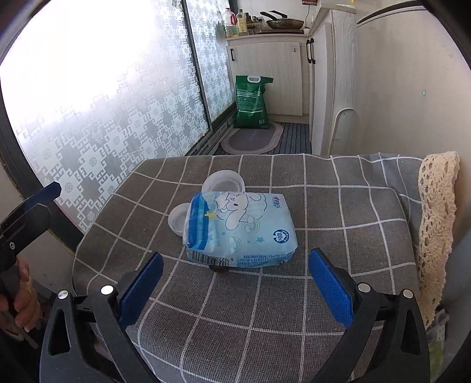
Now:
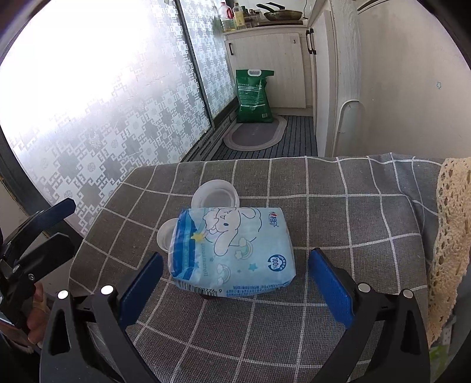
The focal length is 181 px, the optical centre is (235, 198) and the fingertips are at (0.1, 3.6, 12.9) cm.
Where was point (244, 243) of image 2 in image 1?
[252, 220]
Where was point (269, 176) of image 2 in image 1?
[272, 169]
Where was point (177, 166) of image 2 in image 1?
[186, 159]
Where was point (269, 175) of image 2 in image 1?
[272, 168]
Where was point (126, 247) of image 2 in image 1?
[136, 229]
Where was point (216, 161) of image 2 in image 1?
[223, 156]
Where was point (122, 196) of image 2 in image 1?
[133, 184]
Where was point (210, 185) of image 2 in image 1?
[220, 174]
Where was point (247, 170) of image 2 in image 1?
[252, 163]
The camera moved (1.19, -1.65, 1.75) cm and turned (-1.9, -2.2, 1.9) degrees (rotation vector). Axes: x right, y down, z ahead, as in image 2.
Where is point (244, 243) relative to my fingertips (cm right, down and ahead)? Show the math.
Match in image 1: (252, 220)
Lens distortion: small
Corrected for the turn = (252, 220) rotated by (1.9, 2.2, -1.9) degrees = (260, 213)
Shift in y = 213 - 243 = -30 px
Pixels from centre = 213 - 198 = 15 px
Depth = (focal length * move down - pixels from centre * move ahead) / shift = (181 * (-1.65) - 15 * 1.75) / (-30) = (-298.65 - 26.25) / (-30) = -324.9 / (-30) = 10.8 cm
Right of the camera = (x - centre x) * depth / focal length = (244 - 235) * 10.8 / 181 = 0.5 cm
Down from the camera = (y - centre y) * depth / focal length = (243 - 198) * 10.8 / 181 = 2.7 cm
From the fingertips = (right, down, depth) - fingertips = (0.5, 2.7, 10.8) - (0.1, 3.6, 12.9) = (0.4, -0.9, -2.1) cm
Is that point where the fingertips would close? maybe
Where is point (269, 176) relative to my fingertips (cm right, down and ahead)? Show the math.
Match in image 1: (272, 169)
Lens distortion: small
Corrected for the turn = (272, 169) rotated by (1.9, 2.2, -1.9) degrees = (278, 161)
Shift in y = 161 - 176 = -15 px
Pixels from centre = 161 - 198 = -37 px
Depth = (focal length * move down - pixels from centre * move ahead) / shift = (181 * (-1.65) - (-37) * 1.75) / (-15) = (-298.65 - (-64.75)) / (-15) = -233.9 / (-15) = 15.6 cm
Right of the camera = (x - centre x) * depth / focal length = (269 - 235) * 15.6 / 181 = 2.9 cm
Down from the camera = (y - centre y) * depth / focal length = (176 - 198) * 15.6 / 181 = -1.9 cm
From the fingertips = (right, down, depth) - fingertips = (2.9, -1.9, 15.6) - (0.1, 3.6, 12.9) = (2.8, -5.5, 2.7) cm
Is that point where the fingertips would close? no
